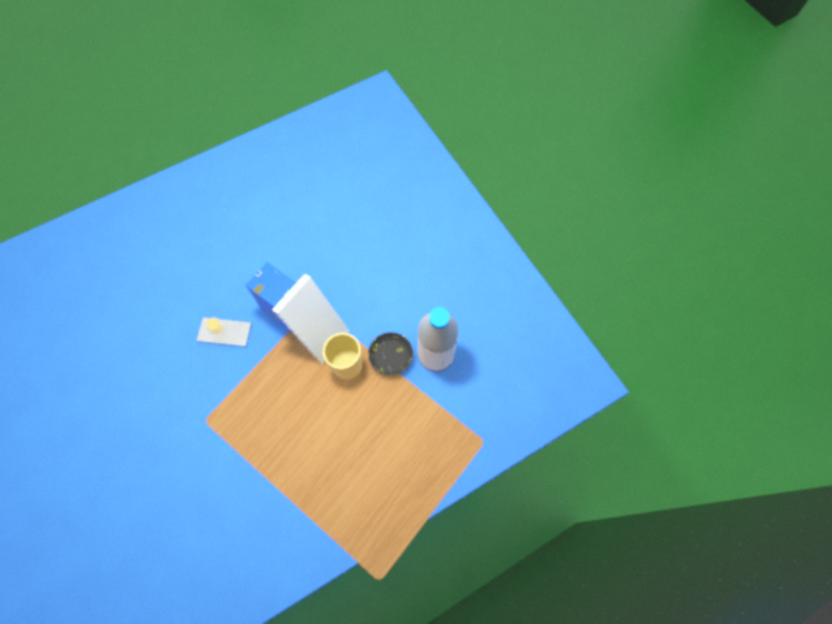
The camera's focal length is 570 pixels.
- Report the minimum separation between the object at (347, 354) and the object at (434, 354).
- Approx. 0.096 meters.
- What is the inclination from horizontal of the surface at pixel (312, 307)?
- Approx. 68°.
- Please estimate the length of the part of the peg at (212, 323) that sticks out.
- Approx. 0.021 meters.
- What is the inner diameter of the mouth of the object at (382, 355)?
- Approx. 0.076 meters.
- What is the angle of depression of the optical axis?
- Approx. 68°.
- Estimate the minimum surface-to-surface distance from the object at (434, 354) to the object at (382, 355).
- Approx. 0.008 meters.
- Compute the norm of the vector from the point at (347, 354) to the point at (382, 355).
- Approx. 0.062 meters.
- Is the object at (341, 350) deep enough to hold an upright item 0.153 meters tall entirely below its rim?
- No.
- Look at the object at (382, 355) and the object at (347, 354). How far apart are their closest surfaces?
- Approx. 0.011 meters.
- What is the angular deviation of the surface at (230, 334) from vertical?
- Approx. 90°.
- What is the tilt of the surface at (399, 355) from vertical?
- Approx. 89°.
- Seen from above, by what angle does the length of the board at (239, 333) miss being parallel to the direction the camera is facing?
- Approx. 83°.
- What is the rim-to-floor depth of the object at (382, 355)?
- Approx. 0.015 meters.
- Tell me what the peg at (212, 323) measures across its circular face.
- Approx. 0.023 meters.
